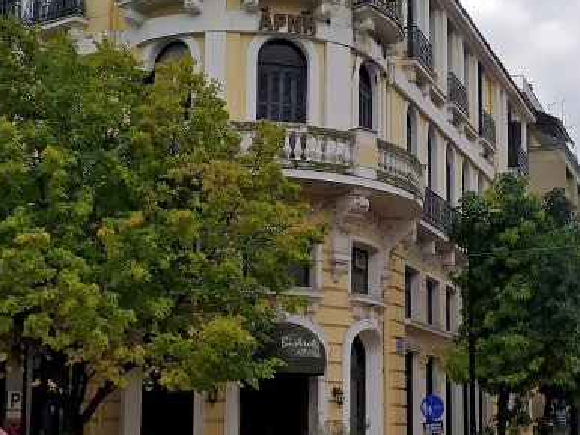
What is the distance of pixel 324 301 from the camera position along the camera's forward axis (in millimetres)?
23758

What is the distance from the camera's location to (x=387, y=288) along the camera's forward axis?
85.8ft

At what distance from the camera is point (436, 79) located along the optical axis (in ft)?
98.7

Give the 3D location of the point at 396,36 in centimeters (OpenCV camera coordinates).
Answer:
(260, -438, 2579)

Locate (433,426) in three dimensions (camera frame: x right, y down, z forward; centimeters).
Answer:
(303, 444, 2221)

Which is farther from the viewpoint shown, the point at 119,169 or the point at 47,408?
the point at 47,408

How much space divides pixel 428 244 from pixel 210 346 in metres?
12.0

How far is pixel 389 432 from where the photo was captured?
83.5 feet

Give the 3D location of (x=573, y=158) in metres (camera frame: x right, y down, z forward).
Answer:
(14.38, -3.00, 53.14)

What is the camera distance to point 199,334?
740 inches

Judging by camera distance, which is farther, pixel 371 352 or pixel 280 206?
pixel 371 352

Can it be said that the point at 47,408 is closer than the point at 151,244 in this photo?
No

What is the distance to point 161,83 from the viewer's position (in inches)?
793

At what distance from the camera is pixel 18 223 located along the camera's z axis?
1778 centimetres

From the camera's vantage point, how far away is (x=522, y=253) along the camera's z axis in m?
26.1

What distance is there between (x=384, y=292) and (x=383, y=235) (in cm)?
141

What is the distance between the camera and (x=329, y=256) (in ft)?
78.6

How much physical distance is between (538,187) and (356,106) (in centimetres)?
2762

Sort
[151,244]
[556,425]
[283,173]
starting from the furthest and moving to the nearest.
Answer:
[556,425] > [283,173] > [151,244]

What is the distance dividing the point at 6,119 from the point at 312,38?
804 centimetres

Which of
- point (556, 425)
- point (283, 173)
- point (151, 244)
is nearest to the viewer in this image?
point (151, 244)

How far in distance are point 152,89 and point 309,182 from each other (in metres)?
4.50

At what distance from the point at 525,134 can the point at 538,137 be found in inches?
322
